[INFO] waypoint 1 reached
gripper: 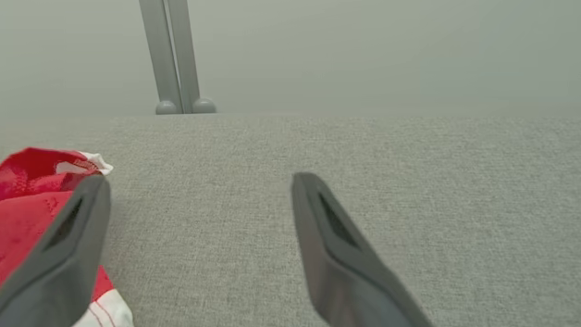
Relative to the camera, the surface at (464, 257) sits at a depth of 26.8 cm.
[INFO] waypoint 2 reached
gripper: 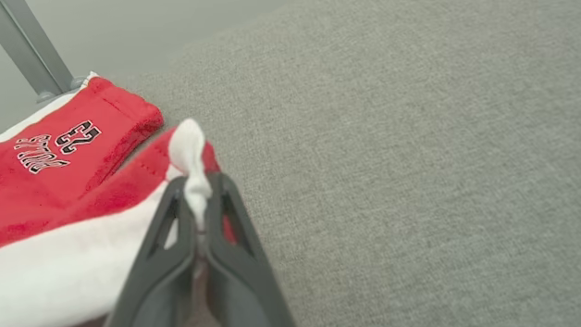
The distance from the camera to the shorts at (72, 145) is 29.3 cm.
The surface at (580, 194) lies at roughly 20.9 cm from the camera.
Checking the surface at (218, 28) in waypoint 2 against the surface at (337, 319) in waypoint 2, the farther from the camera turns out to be the surface at (218, 28) in waypoint 2.
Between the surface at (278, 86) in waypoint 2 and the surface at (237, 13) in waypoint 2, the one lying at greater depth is the surface at (237, 13) in waypoint 2.
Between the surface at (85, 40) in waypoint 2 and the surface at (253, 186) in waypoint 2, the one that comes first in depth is the surface at (253, 186) in waypoint 2.
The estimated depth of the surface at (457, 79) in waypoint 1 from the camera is 75.4 cm.
